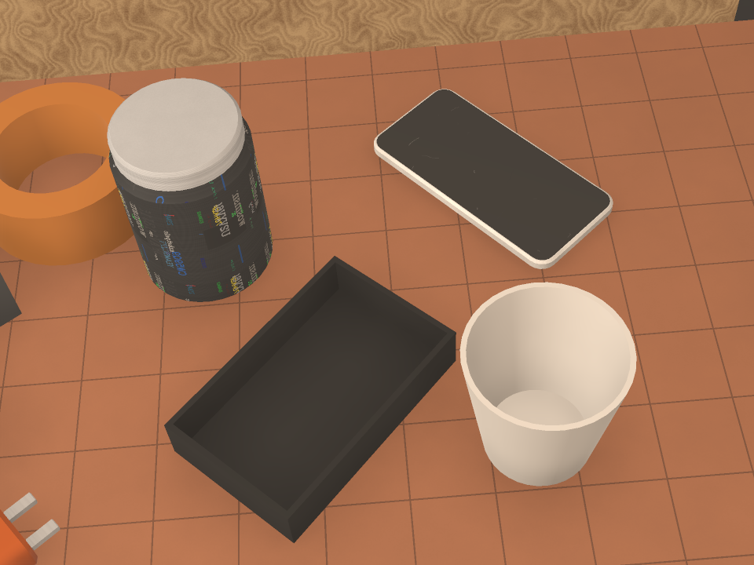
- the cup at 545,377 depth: 66.8 centimetres
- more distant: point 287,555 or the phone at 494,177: the phone at 494,177
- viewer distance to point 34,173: 79.9 centimetres
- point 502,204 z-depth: 75.2 centimetres
